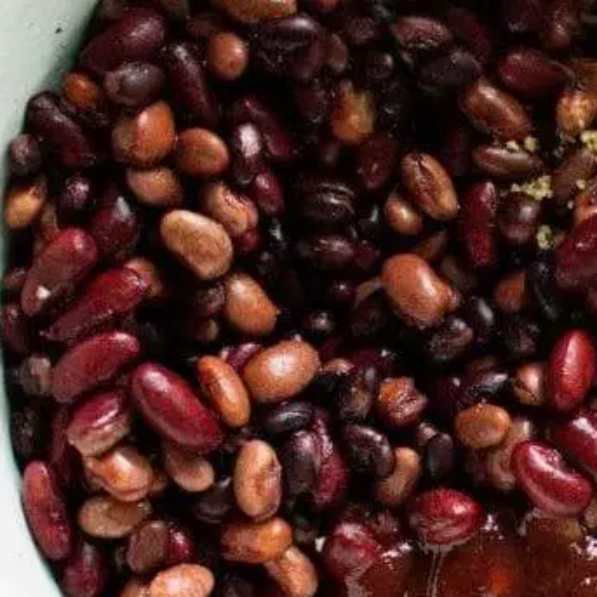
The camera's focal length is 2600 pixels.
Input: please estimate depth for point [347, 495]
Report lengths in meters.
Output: 0.532 meters
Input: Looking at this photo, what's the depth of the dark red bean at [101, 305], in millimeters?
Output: 508 millimeters
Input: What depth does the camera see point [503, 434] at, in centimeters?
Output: 52.5 centimeters
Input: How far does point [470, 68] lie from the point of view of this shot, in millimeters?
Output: 529 millimeters
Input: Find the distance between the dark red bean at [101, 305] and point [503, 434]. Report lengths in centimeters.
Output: 8.5 centimeters
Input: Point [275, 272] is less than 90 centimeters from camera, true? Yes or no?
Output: yes
